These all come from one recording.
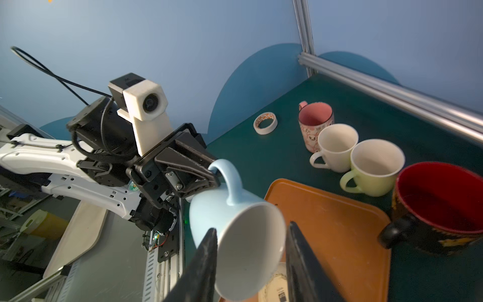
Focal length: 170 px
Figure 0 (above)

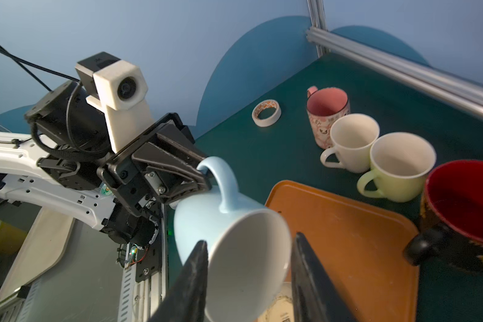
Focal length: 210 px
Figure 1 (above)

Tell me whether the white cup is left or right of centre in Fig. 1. right
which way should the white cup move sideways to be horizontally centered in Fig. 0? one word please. left
